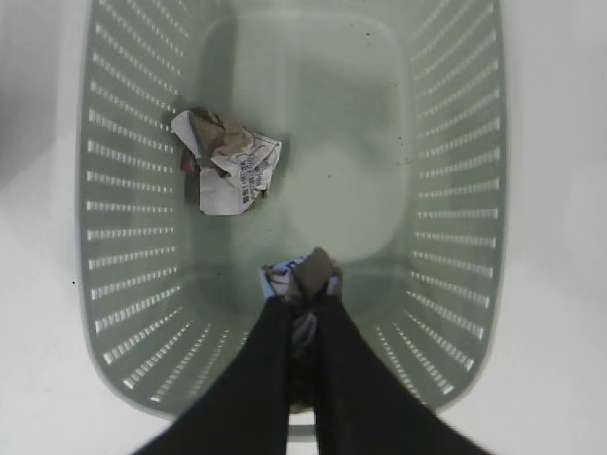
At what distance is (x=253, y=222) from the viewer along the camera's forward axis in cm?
26.4

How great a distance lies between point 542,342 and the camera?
0.861ft

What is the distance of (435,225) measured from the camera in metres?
0.24

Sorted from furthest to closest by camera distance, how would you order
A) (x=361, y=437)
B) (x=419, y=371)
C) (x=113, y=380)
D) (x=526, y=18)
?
(x=526, y=18) > (x=419, y=371) > (x=113, y=380) > (x=361, y=437)

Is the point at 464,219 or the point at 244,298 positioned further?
the point at 244,298

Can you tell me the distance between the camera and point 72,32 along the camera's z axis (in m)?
0.27

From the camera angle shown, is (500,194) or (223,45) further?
(223,45)

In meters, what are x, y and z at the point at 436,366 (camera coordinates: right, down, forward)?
(0.053, 0.056, 0.196)

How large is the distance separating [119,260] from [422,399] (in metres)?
0.13

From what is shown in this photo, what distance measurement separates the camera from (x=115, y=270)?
19.8 cm

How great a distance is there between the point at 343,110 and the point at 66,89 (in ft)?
0.51

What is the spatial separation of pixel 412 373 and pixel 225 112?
166 millimetres

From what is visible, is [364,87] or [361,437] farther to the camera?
[364,87]

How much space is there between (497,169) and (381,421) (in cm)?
13.6

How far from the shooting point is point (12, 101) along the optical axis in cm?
26.7

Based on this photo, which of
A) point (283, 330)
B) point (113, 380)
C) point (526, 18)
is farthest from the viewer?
point (526, 18)

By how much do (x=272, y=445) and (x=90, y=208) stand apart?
145 mm

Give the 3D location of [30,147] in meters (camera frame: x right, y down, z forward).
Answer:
(-0.151, -0.044, 0.266)

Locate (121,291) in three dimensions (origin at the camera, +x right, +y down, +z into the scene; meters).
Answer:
(-0.076, 0.027, 0.201)

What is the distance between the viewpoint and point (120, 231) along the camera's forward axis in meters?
0.20

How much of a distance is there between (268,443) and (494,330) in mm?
132

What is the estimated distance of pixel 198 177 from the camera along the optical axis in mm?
261

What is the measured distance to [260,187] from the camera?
251 mm
